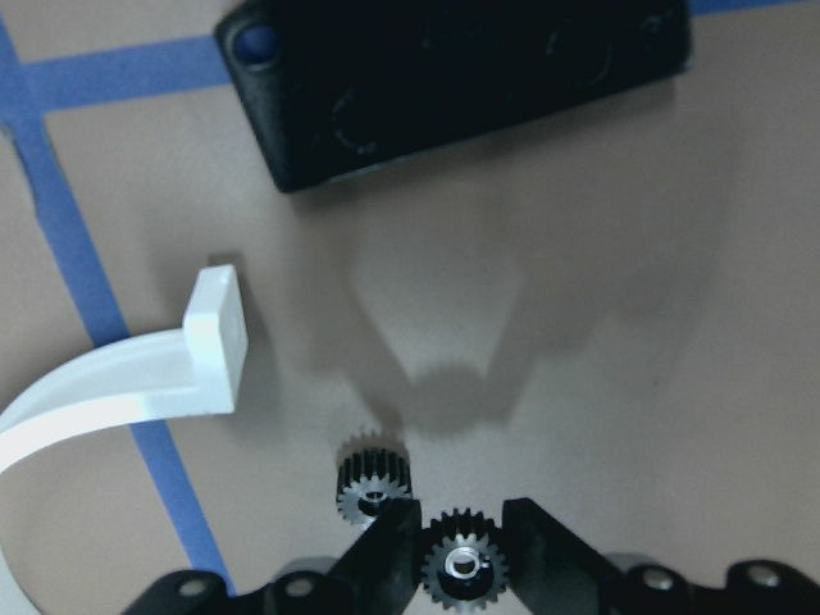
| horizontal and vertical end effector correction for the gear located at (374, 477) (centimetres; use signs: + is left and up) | [2.3, 1.2] |
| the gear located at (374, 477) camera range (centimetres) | 16.1 |
